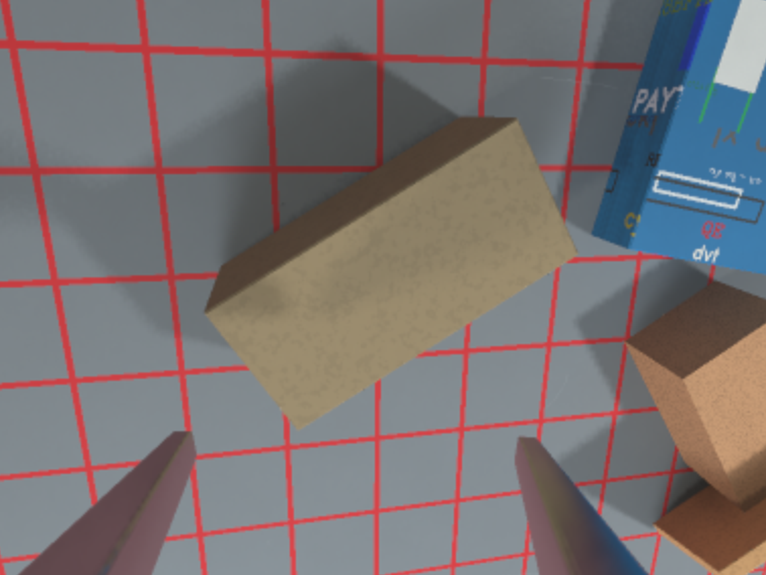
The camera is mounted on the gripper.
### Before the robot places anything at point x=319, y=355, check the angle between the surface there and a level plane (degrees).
0

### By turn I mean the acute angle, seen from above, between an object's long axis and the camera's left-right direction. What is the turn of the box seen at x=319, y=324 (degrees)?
30

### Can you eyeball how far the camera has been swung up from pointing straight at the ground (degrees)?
21

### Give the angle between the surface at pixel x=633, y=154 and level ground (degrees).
90

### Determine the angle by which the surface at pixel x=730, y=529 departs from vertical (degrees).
33

